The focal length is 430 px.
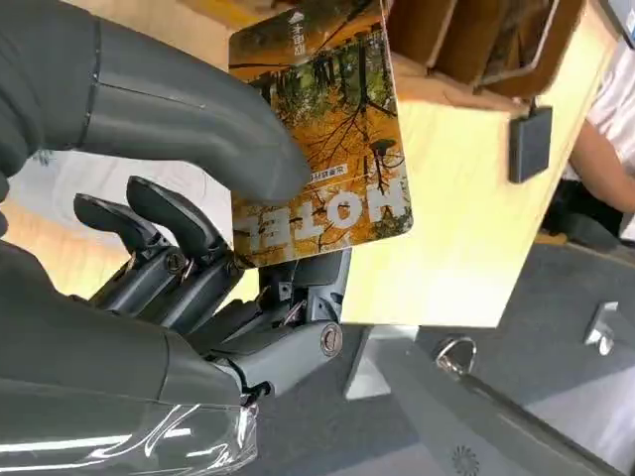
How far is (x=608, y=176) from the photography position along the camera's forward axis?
81.3 cm

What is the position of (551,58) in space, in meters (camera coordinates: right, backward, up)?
(0.112, -0.210, 0.087)

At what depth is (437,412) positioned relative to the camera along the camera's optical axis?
1.38m

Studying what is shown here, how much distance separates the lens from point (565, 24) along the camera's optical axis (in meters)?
0.21

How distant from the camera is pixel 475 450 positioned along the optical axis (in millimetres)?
1267

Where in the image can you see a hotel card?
(328, 130)

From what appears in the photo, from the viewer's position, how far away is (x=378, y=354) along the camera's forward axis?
1.61 meters

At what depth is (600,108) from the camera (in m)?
0.83

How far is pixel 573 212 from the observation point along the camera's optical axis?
924 millimetres

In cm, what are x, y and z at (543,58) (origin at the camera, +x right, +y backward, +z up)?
(11.0, -21.2, 8.8)

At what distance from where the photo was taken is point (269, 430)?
1.51m
